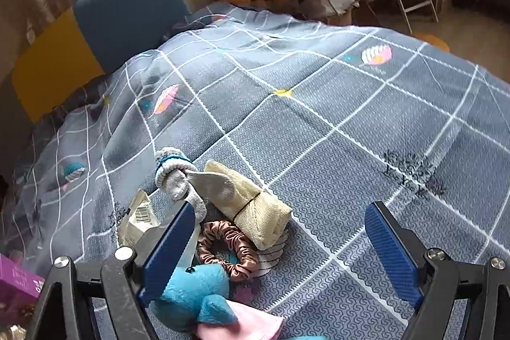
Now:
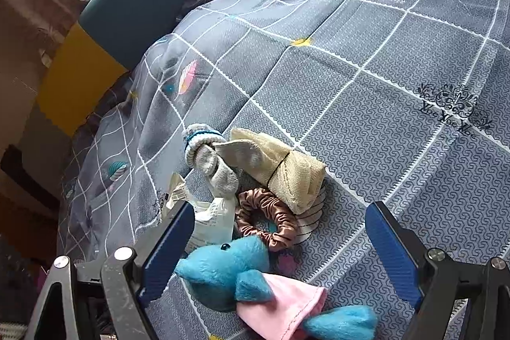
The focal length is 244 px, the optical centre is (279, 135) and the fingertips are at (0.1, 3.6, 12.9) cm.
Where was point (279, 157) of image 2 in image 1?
[249, 196]
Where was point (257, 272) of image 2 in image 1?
[221, 297]
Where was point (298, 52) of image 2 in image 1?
[279, 101]
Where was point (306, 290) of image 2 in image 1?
[267, 319]
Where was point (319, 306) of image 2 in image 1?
[276, 335]
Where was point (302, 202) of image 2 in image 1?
[267, 240]
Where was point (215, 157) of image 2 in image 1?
[186, 184]
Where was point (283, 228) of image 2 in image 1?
[246, 261]
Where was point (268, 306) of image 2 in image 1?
[231, 330]
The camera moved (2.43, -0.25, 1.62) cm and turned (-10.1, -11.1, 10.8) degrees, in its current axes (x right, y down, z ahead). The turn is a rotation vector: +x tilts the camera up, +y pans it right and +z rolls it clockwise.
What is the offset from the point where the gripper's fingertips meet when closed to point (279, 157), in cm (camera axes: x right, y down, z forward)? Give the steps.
Match in image 1: (249, 196)
Lens distortion: small
Without the rotation = (249, 196) rotated by (10.1, 11.1, -10.8) degrees = (304, 152)
Parallax in x = 304 - 279 = 25 px
Pixels from centre = 304 - 279 = 25 px
Depth = (focal length × move right - pixels from centre × move ahead) / parallax = (244 × 2.43 - 25 × 1.62) / 25 = (592.92 - 40.5) / 25 = 552.42 / 25 = 22.1 cm
Right of the camera = (x - centre x) × depth / focal length = (279 - 279) × 22.1 / 244 = 0.0 cm
Down from the camera = (y - centre y) × depth / focal length = (157 - 135) × 22.1 / 244 = 2.0 cm
From the fingertips = (right, down, depth) - fingertips = (0.0, 2.0, 22.1) - (0.1, 3.6, 12.9) = (-0.1, -1.6, 9.2) cm
Is that point where the fingertips would close? no
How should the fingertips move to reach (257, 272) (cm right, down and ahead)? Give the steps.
Match in image 1: (221, 297)
Lens distortion: significant, but it mostly cancels in the depth
Without the rotation = (221, 297) rotated by (10.1, 11.1, -10.8) degrees = (296, 242)
Parallax in x = 296 - 257 = 39 px
Pixels from centre = 296 - 279 = 17 px
Depth = (focal length × move right - pixels from centre × move ahead) / parallax = (244 × 2.43 - 17 × 1.62) / 39 = (592.92 - 27.54) / 39 = 565.38 / 39 = 14.5 cm
Right of the camera ≈ -1.4 cm
Down from the camera ≈ 9.2 cm
From the fingertips = (right, down, depth) - fingertips = (-1.4, 9.2, 14.5) - (0.1, 3.6, 12.9) = (-1.5, 5.6, 1.6) cm
Is that point where the fingertips would close? no
